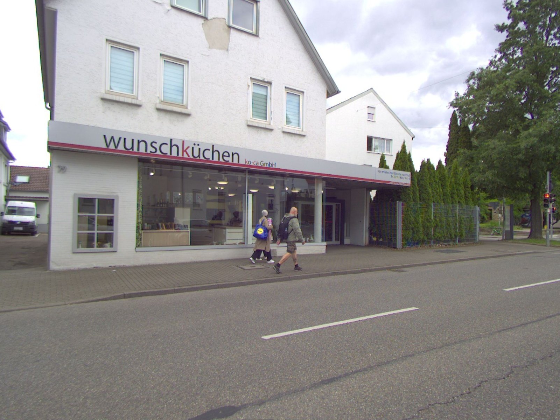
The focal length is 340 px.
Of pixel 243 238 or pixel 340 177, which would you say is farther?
pixel 340 177

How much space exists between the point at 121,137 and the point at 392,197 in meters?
12.4

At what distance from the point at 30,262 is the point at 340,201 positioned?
44.5 ft

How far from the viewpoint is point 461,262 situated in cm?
1204

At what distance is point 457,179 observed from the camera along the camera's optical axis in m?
19.3

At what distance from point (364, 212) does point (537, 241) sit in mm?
11756

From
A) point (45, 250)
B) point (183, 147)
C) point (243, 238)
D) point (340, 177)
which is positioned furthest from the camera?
point (340, 177)

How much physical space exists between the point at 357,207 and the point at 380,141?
59.3 feet

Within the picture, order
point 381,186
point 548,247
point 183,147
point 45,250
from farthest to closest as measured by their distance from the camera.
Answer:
point 548,247, point 381,186, point 183,147, point 45,250

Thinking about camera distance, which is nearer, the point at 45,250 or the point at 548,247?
the point at 45,250

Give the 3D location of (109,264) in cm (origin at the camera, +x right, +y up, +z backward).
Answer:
(-461, -143, -921)

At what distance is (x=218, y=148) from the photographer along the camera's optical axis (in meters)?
10.6

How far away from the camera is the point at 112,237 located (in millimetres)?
9336

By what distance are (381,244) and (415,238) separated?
68.8 inches

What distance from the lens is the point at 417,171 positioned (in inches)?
692

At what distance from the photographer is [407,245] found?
1620 centimetres

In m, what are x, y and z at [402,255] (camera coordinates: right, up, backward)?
(4.57, -1.64, -12.96)

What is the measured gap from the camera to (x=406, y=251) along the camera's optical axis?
14.1m

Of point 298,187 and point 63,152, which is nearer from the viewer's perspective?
point 63,152

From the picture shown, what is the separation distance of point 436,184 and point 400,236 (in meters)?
3.93

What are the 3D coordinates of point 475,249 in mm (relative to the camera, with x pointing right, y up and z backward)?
(8668, -1690, -15525)

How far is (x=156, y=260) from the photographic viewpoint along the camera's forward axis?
10.0 m

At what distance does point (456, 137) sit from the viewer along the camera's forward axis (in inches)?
1061
